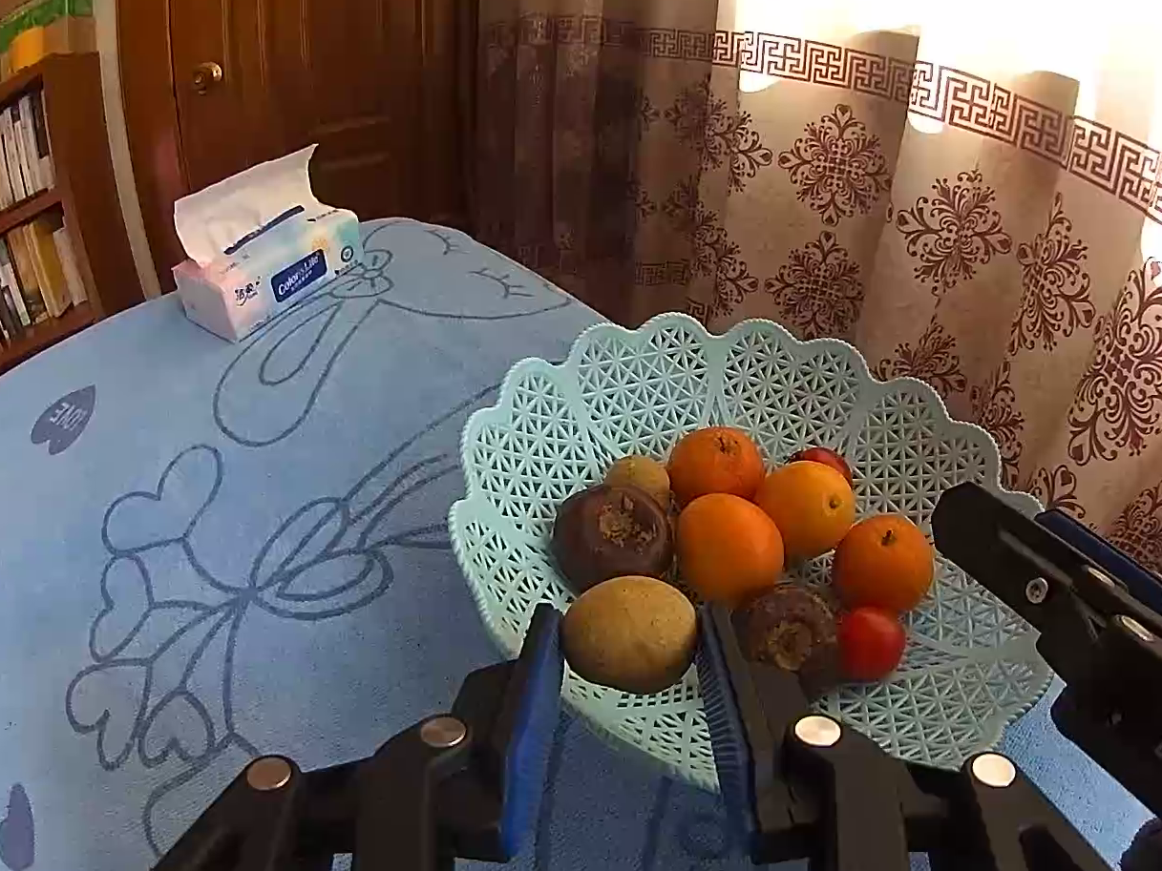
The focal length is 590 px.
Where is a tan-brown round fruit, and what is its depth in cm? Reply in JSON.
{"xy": [629, 632], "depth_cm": 11.0}
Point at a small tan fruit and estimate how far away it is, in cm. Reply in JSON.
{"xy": [637, 474], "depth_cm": 22.4}
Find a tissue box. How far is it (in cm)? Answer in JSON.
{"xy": [272, 260], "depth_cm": 32.8}
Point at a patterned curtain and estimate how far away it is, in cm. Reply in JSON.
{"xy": [1064, 270], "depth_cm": 34.8}
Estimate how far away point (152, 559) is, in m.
0.198
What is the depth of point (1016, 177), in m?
0.399
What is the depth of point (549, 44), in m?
0.739
